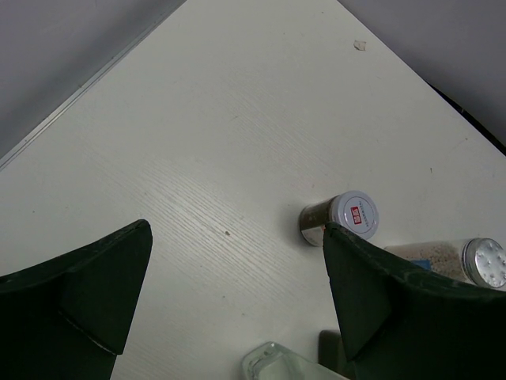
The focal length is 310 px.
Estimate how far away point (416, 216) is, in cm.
52.9
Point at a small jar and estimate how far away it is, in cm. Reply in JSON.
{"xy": [352, 209], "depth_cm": 37.0}
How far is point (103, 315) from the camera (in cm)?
10.2
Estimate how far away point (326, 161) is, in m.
0.491
